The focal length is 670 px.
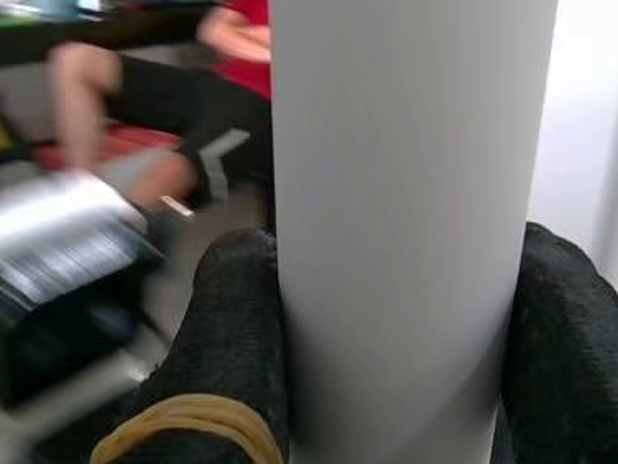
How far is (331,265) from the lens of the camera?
2.93 inches

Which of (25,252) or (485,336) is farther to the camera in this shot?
(25,252)

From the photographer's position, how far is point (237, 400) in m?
0.064

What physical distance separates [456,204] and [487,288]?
0.038 ft

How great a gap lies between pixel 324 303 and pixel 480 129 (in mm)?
26

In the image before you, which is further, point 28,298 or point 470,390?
point 28,298

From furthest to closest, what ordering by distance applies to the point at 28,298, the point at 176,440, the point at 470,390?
the point at 28,298 > the point at 470,390 > the point at 176,440

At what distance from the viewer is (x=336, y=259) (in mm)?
74

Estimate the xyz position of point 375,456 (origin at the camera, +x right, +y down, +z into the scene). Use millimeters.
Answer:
(8, 28, 82)

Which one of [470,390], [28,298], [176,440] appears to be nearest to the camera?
[176,440]

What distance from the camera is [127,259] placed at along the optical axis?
5.55 inches

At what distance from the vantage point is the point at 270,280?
0.086m

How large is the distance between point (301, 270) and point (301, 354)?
0.011 meters

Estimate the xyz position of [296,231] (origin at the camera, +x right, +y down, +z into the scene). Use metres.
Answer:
(-0.001, 0.000, 0.077)

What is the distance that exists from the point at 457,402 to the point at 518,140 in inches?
1.26

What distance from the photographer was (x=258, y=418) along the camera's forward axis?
0.064m

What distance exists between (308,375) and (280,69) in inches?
1.43

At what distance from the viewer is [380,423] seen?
8.0cm

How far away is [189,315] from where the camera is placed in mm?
81

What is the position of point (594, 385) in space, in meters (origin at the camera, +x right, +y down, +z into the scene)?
(0.028, 0.015, 0.065)

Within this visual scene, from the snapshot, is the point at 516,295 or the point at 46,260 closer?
the point at 516,295

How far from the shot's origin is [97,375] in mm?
172

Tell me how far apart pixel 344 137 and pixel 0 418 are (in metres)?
0.140
